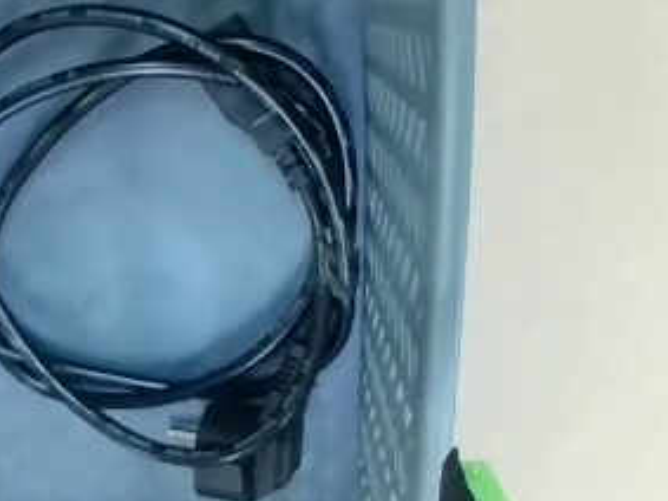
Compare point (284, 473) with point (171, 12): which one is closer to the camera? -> point (171, 12)
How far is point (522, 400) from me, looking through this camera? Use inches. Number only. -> 13.2
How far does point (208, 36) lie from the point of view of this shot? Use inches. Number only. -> 10.7
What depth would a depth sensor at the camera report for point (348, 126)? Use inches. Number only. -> 11.2
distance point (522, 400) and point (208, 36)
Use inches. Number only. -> 7.2
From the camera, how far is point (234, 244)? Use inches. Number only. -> 12.0
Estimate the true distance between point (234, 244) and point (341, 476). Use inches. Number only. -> 4.2
